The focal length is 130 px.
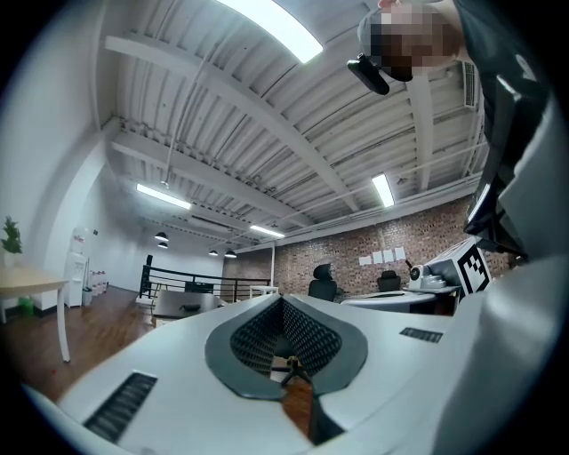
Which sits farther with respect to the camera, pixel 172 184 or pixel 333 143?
pixel 172 184

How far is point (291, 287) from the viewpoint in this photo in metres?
4.785

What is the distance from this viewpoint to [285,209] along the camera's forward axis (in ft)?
12.487

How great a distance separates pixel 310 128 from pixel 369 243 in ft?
10.755

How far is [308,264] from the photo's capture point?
15.003ft

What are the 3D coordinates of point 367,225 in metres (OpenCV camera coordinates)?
(2.497, 0.039, 3.481)

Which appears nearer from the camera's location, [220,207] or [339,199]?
[339,199]

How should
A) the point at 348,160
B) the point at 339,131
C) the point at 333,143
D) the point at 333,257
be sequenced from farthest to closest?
the point at 333,257, the point at 348,160, the point at 333,143, the point at 339,131

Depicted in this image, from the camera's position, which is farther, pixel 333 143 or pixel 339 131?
pixel 333 143

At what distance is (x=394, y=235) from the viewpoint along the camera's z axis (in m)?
2.927

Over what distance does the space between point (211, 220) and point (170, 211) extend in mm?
1780

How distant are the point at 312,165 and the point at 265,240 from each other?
4835 millimetres

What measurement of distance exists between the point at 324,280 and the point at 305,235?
363.3 cm

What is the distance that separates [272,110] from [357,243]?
3796mm

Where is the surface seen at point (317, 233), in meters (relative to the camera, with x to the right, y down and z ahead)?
(1.305, 0.333, 4.663)

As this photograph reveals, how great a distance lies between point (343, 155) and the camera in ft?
6.979

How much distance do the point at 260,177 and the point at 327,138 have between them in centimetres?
155.7

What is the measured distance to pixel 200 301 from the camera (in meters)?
1.393

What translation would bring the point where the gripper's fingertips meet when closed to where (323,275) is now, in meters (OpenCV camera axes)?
(0.456, 0.523, 1.280)

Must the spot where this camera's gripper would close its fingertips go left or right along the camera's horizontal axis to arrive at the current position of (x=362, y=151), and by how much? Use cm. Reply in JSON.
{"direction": "right", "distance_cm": 141.5}

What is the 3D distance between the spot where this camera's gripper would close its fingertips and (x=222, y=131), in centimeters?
239.7

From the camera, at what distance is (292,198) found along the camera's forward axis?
355.8cm

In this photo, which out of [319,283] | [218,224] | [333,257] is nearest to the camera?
[319,283]

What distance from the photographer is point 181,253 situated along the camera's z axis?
5.432m

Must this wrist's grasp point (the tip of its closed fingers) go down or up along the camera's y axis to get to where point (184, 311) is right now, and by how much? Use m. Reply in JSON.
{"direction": "down", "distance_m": 0.717}

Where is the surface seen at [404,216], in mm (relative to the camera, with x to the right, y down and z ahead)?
(3279, -202, 2836)

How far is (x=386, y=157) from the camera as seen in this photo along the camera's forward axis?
6.507ft
